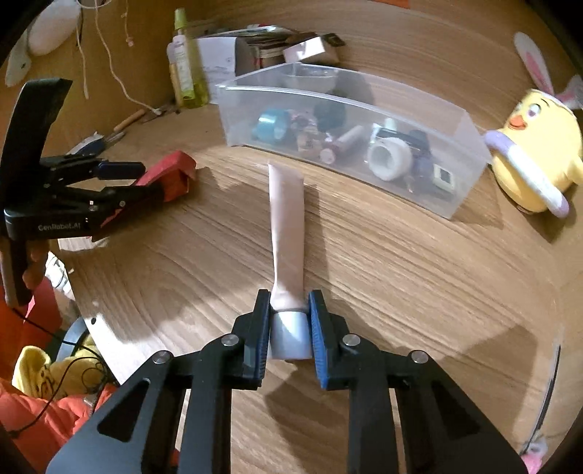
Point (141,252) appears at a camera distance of 0.153 metres.
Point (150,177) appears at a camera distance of 0.164 metres.
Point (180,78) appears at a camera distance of 0.299 metres.
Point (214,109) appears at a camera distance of 0.332 metres.
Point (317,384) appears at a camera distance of 0.101 metres.
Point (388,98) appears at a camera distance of 0.235 metres.
